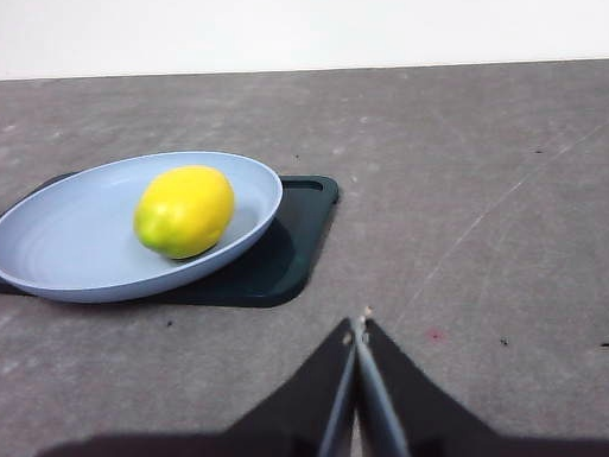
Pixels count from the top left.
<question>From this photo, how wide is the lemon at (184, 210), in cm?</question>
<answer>5.6 cm</answer>
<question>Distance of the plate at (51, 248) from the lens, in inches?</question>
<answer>15.2 in</answer>
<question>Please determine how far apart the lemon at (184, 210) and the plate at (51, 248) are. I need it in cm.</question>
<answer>12.2 cm</answer>
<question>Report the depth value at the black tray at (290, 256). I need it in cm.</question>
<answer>36.8 cm</answer>
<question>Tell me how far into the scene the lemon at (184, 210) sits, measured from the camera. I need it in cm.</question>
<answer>33.9 cm</answer>
